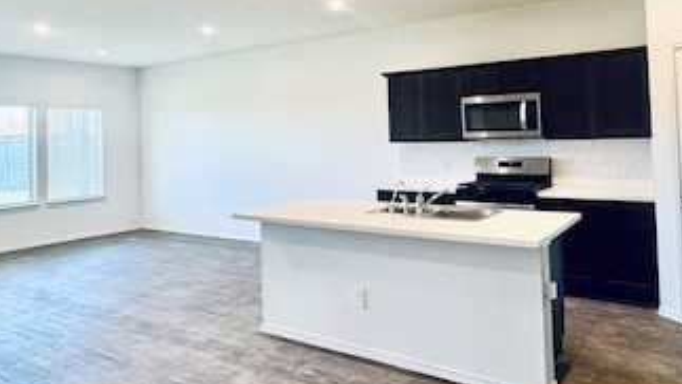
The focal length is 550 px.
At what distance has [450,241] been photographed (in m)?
3.25

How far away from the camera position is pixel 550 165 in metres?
5.34

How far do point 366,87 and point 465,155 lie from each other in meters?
1.45

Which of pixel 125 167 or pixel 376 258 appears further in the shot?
pixel 125 167

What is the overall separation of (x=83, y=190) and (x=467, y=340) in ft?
23.1

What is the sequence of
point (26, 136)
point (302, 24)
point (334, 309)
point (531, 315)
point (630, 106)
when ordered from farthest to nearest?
point (26, 136)
point (302, 24)
point (630, 106)
point (334, 309)
point (531, 315)

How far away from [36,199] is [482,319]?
6.88 m

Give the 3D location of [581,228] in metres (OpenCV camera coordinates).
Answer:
(2.03, 0.28, 4.78)

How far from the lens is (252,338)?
409 cm

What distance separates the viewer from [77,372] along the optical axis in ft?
11.8

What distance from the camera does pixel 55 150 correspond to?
26.2ft

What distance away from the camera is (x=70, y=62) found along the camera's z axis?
794cm

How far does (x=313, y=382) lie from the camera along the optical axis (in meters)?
3.39

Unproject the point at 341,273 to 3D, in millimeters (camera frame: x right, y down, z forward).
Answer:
(-8, 520, 3770)

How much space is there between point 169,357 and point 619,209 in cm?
362

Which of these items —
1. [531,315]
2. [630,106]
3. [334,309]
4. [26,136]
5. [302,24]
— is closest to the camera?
[531,315]

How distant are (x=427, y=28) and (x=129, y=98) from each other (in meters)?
5.32

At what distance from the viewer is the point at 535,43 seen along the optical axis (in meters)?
5.31

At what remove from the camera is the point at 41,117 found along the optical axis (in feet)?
25.3

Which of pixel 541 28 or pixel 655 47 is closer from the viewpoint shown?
pixel 655 47

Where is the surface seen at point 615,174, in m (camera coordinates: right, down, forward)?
(2.47, -0.19, 5.05)

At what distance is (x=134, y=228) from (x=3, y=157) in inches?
91.1
